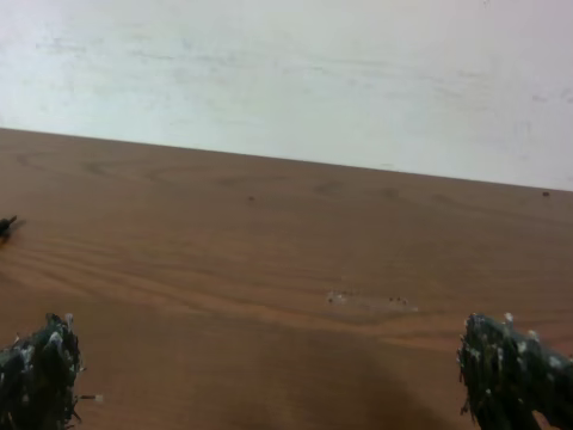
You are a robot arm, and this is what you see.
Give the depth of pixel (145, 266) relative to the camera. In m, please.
Approx. 0.364m
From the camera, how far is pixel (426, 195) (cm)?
Approx. 54.8cm
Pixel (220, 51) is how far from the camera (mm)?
Approx. 533mm
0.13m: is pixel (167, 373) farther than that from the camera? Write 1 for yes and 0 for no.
1
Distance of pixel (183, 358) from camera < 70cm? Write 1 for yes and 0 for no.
1
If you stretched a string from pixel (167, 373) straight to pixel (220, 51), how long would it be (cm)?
Approx. 43.0cm
